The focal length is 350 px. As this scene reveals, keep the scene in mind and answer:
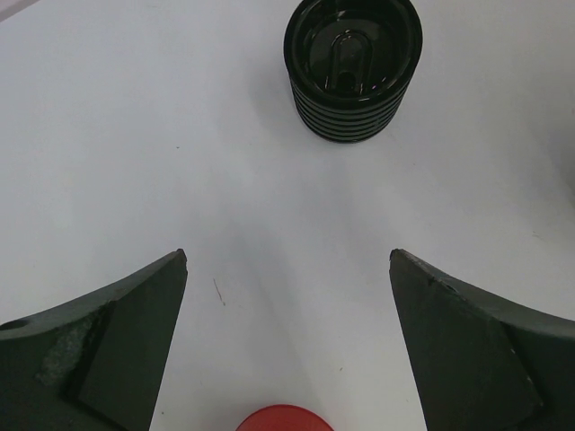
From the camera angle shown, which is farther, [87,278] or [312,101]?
[87,278]

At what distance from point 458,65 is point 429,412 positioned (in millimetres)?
296

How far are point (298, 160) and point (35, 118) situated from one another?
11.79 inches

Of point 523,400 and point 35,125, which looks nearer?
point 523,400

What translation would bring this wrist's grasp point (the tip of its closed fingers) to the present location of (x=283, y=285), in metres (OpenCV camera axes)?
(-0.005, 0.042, 0.163)

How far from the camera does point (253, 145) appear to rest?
333 mm

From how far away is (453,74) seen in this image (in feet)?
1.00

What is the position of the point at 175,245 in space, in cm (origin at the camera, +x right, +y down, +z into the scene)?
(-11.0, 2.6, 33.5)

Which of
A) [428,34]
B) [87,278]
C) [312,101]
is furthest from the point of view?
[87,278]

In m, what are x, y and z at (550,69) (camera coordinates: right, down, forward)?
(0.218, -0.125, 0.291)

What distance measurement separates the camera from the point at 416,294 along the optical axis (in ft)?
0.39

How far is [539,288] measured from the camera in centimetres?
27.4

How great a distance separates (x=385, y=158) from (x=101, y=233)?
0.936 feet

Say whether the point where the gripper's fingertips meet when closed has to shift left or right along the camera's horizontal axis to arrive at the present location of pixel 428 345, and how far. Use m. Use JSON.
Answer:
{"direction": "right", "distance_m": 0.045}

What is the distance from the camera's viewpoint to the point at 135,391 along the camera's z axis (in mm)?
101

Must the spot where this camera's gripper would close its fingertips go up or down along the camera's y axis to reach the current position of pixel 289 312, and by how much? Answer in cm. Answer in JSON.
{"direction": "down", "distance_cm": 6.5}

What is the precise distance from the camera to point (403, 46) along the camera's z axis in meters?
0.24

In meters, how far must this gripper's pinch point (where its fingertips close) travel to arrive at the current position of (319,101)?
0.13

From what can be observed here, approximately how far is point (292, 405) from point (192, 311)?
121 millimetres

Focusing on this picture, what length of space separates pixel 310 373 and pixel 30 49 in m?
0.46

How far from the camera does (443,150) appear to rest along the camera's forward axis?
300 mm

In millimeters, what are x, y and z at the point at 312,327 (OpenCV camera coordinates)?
(19, 94, 303)

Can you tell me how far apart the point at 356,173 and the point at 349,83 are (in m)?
0.09

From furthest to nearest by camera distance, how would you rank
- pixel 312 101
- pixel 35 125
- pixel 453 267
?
pixel 35 125, pixel 453 267, pixel 312 101

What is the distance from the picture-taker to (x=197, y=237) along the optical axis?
0.33 meters

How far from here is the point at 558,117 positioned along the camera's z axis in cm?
28.6
